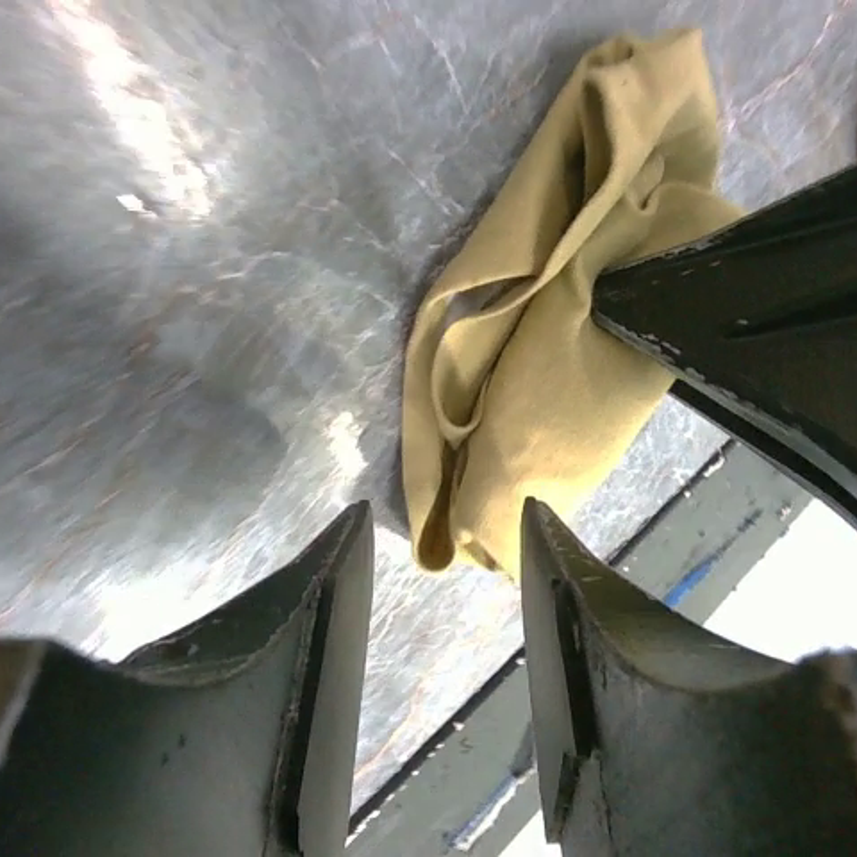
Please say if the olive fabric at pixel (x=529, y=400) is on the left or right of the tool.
Right.
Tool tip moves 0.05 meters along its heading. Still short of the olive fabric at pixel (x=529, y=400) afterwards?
No.
